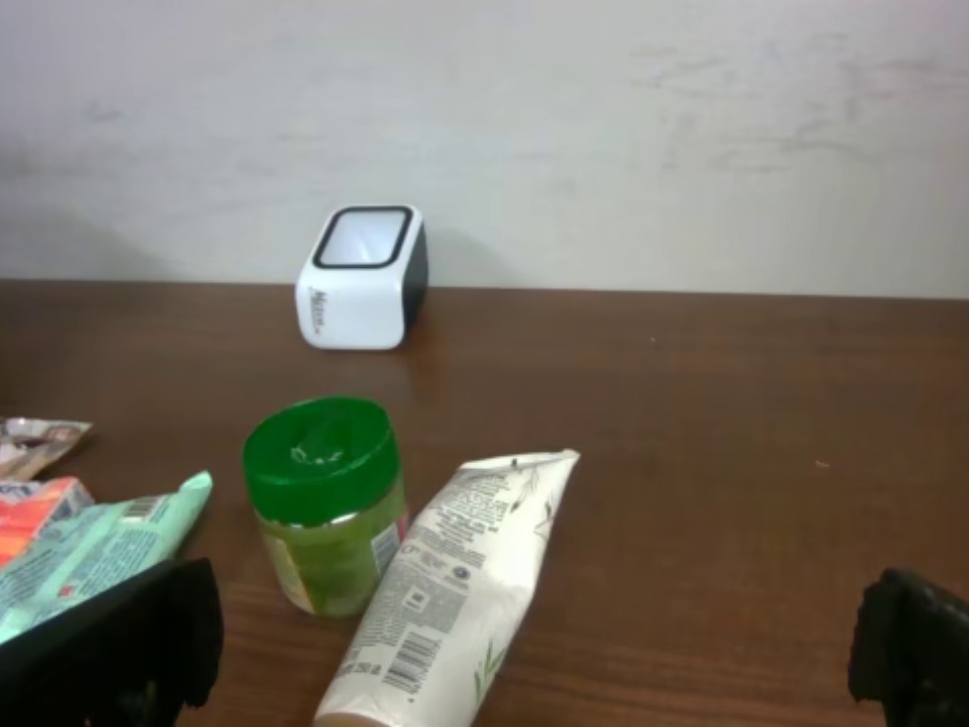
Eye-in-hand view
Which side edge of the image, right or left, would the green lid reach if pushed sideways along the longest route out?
right
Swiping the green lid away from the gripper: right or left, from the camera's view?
left
